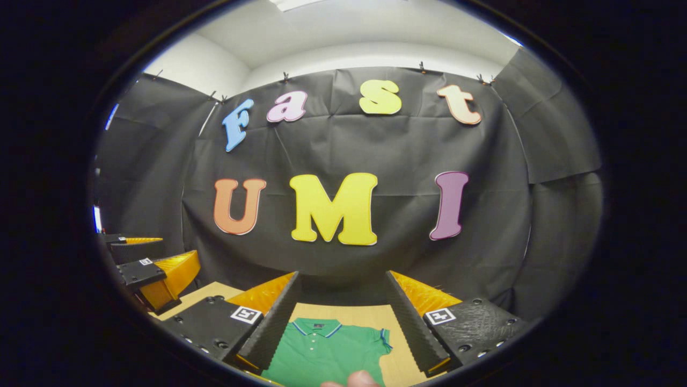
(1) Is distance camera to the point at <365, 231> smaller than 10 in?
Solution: No.
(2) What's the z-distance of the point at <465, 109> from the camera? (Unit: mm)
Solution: That's 631 mm.
